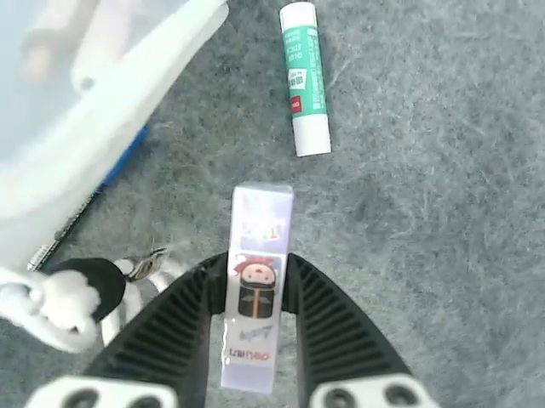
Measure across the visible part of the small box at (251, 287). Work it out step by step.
Real span ≈ 1.7 cm
Endpoints: (227, 285), (282, 290)
Apparent span = sqrt((282 - 227)^2 + (290 - 285)^2) = 55 px
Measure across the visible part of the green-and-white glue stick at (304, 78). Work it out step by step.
Real span ≈ 2.0 cm
Endpoints: (287, 80), (322, 76)
Apparent span = sqrt((322 - 287)^2 + (80 - 76)^2) = 35 px
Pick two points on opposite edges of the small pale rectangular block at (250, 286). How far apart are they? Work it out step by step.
Real span ≈ 1.7 cm
Endpoints: (226, 284), (281, 290)
Apparent span = sqrt((281 - 226)^2 + (290 - 284)^2) = 55 px
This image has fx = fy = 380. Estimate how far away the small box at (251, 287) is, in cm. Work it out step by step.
Depth = focal length * real span / apparent span = 380 * 1.7 / 55 = 11.7 cm
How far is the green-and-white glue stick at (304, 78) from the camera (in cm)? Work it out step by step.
Depth = focal length * real span / apparent span = 380 * 2.0 / 35 = 21.7 cm
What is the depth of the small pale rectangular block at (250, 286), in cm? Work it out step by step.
Depth = focal length * real span / apparent span = 380 * 1.7 / 55 = 11.7 cm
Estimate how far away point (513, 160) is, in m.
0.240
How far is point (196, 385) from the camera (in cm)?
8.7
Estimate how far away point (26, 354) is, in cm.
23.2
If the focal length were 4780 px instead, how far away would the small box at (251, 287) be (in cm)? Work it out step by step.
Depth = focal length * real span / apparent span = 4780 * 1.7 / 55 = 147.7 cm
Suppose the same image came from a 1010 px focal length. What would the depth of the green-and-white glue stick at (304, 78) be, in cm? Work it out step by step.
Depth = focal length * real span / apparent span = 1010 * 2.0 / 35 = 57.7 cm
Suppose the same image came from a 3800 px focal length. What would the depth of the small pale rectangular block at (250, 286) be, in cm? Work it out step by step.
Depth = focal length * real span / apparent span = 3800 * 1.7 / 55 = 117.5 cm
